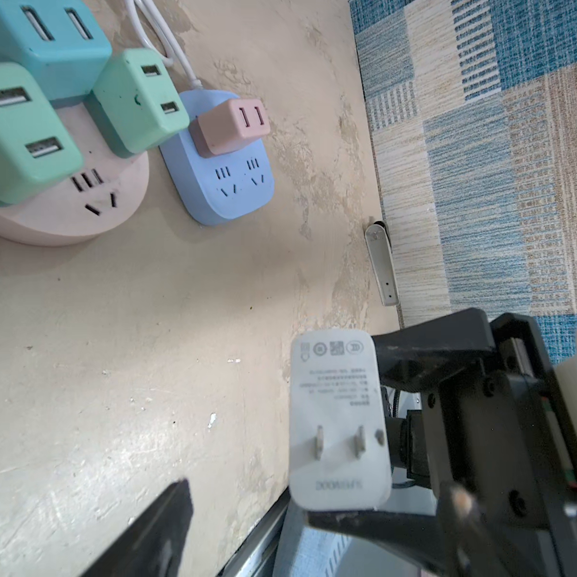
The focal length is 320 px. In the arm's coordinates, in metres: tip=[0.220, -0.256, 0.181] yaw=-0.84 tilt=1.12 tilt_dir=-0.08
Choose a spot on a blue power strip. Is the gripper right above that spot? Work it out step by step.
Blue power strip: pixel (225, 185)
Spot straight below the gripper: (291, 460)
Error right in the image ≈ 0.083 m, after correcting for the viewing angle (in raw pixels, the point is left of the landing spot)
Error up in the image ≈ 0.158 m
Image right, in the arm's axes = (cos(yaw), sin(yaw)) = (cos(-0.84), sin(-0.84)) = (0.667, -0.745)
Image up, in the arm's axes = (-sin(yaw), cos(yaw)) = (0.745, 0.667)
Move = error right × image right + error up × image up = 0.083 × (0.667, -0.745) + 0.158 × (0.745, 0.667) = (0.173, 0.044) m
New position = tip + move = (0.220, -0.256) + (0.173, 0.044) = (0.393, -0.212) m
Distance to move = √(0.173² + 0.044²) = 0.179 m
Lined up (within 0.02 m)? 0.179 ≥ 0.02, so no
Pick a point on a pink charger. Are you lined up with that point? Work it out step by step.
Pink charger: pixel (232, 125)
Spot straight below the gripper: (291, 460)
Error right in the image ≈ 0.050 m, after correcting for the viewing angle (in raw pixels, the point is left of the landing spot)
Error up in the image ≈ 0.174 m
Image right, in the arm's axes = (cos(yaw), sin(yaw)) = (cos(-0.84), sin(-0.84)) = (0.667, -0.745)
Image up, in the arm's axes = (-sin(yaw), cos(yaw)) = (0.745, 0.667)
Move = error right × image right + error up × image up = 0.050 × (0.667, -0.745) + 0.174 × (0.745, 0.667) = (0.163, 0.079) m
New position = tip + move = (0.220, -0.256) + (0.163, 0.079) = (0.383, -0.177) m
Distance to move = √(0.163² + 0.079²) = 0.181 m
Lined up (within 0.02 m)? 0.181 ≥ 0.02, so no
